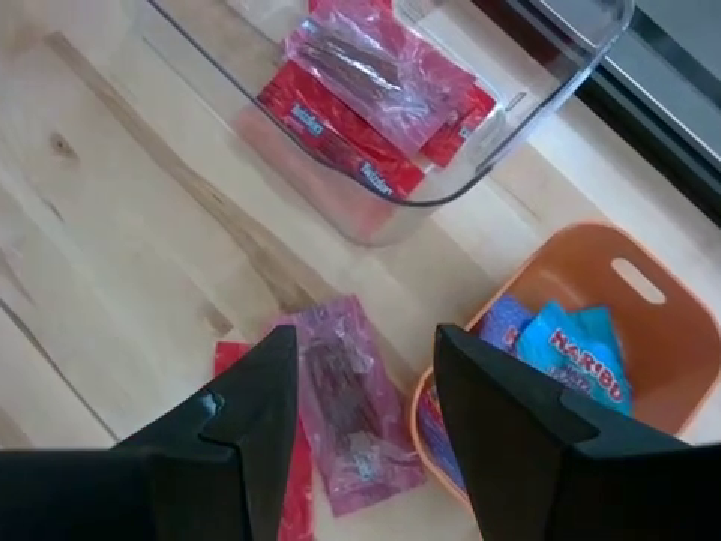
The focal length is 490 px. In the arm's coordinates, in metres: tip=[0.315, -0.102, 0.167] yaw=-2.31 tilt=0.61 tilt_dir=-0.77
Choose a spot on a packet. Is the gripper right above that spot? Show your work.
Packet: at (350, 398)
Going straight down, the gripper lands at: (345, 376)
Offset right in the picture ≈ 0.003 m
Offset up in the picture ≈ -0.012 m
Picture right, in the arm's axes = (cos(yaw), sin(yaw)) = (cos(-2.31), sin(-2.31)) = (-0.674, -0.739)
Picture up, in the arm's axes = (-sin(yaw), cos(yaw)) = (0.739, -0.674)
Move = offset right * picture right + offset up * picture up = 0.003 * (-0.674, -0.739) + (-0.012) * (0.739, -0.674) = (-0.011, 0.006) m
Target = tip + move = (0.315, -0.102) + (-0.011, 0.006) = (0.304, -0.096) m
Distance to move = sqrt((-0.011)^2 + 0.006^2) = 0.013 m
Lined up (within 0.02 m)? 0.013 < 0.02, so yes
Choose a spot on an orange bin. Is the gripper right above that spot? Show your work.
Orange bin: at (591, 269)
Going straight down, the gripper lands at: (345, 376)
Offset right in the picture ≈ 0.137 m
Offset up in the picture ≈ 0.059 m
Picture right, in the arm's axes = (cos(yaw), sin(yaw)) = (cos(-2.31), sin(-2.31)) = (-0.674, -0.739)
Picture up, in the arm's axes = (-sin(yaw), cos(yaw)) = (0.739, -0.674)
Move = offset right * picture right + offset up * picture up = 0.137 * (-0.674, -0.739) + 0.059 * (0.739, -0.674) = (-0.049, -0.141) m
Target = tip + move = (0.315, -0.102) + (-0.049, -0.141) = (0.266, -0.243) m
Distance to move = sqrt((-0.049)^2 + (-0.141)^2) = 0.149 m
Lined up (within 0.02 m)? 0.149 >= 0.02, so no
